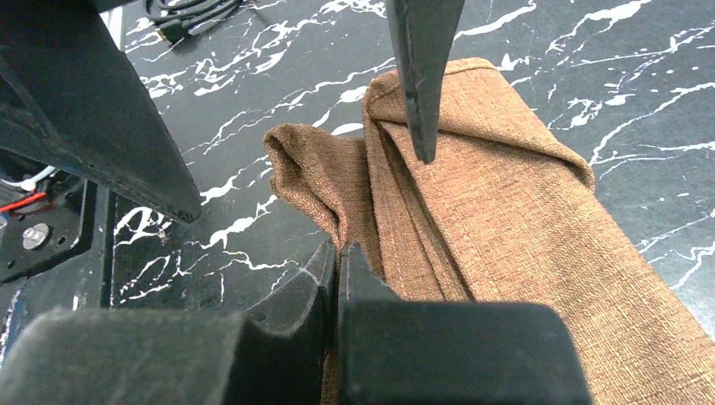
How far are you from the brown woven cloth napkin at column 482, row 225? Measure from the fingertips. Use millimetres. Leave out the unit.
=> 65
